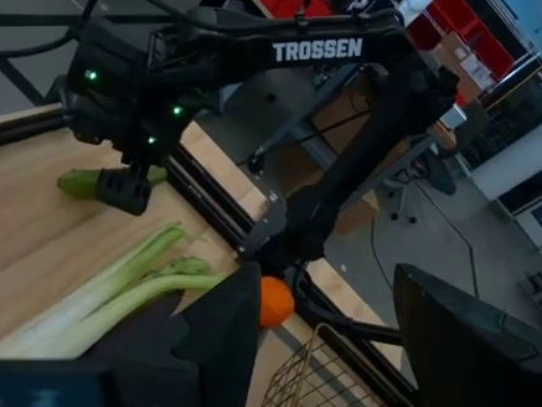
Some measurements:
Point (231,112) appears at a camera distance of 2.62 m.
Point (376,238) has a depth from the camera of 3.09 m.
Out of point (411,175) and point (27,256), closest to the camera is point (27,256).
